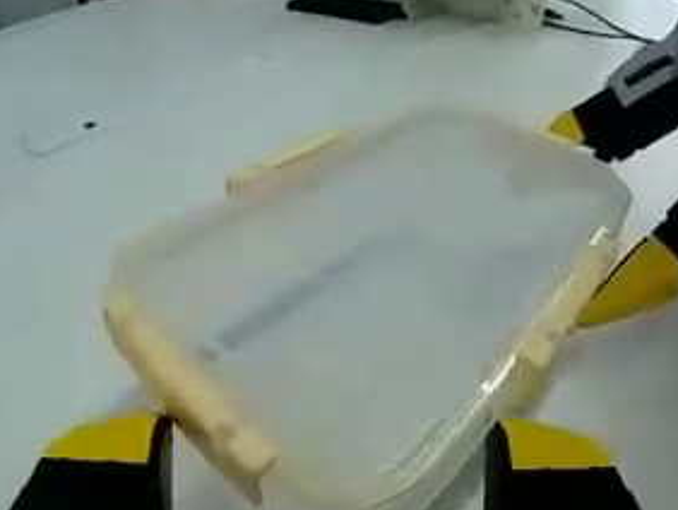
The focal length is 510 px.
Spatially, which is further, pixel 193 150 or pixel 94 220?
pixel 193 150

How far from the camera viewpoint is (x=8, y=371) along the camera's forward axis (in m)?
0.185

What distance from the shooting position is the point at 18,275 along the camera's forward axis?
0.232 m

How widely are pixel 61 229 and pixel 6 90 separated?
1.040ft

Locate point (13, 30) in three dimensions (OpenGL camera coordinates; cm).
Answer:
(-56.5, 36.7, -68.1)

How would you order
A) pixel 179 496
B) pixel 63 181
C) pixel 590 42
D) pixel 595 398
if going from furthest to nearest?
pixel 590 42 > pixel 63 181 > pixel 595 398 > pixel 179 496

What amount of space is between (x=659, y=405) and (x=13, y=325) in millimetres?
291

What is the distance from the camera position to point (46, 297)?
0.730 ft

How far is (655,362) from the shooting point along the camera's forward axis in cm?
19.7

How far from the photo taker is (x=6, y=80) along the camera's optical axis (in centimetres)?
47.1

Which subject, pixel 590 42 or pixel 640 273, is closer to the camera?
pixel 640 273

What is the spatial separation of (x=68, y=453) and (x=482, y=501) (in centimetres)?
13.1

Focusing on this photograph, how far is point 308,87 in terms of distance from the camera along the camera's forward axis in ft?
1.410

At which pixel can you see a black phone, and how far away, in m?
(347,6), 0.657 m

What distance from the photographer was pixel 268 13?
2.161 ft

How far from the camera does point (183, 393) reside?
0.359ft

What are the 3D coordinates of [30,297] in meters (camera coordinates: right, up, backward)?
(-0.154, -0.026, -0.221)

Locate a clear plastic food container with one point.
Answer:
[364, 294]

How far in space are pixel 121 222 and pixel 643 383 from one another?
278 mm
